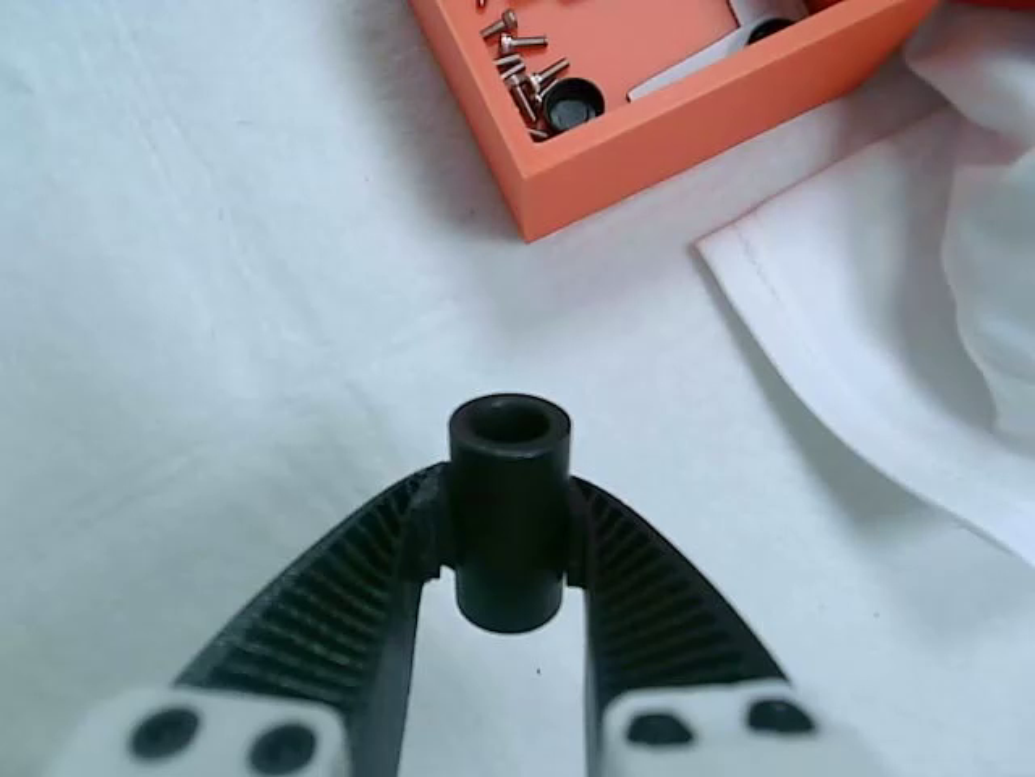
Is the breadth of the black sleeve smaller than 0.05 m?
yep

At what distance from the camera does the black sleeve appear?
0.121 m

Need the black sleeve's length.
0.044 m

